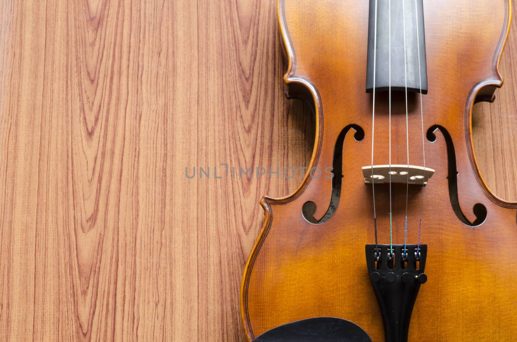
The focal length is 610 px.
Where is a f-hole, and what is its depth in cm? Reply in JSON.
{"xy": [454, 179], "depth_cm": 35.8}
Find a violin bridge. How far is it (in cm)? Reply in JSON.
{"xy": [397, 174], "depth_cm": 34.6}
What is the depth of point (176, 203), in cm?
43.4
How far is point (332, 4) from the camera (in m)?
0.389
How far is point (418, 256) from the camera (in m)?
0.335
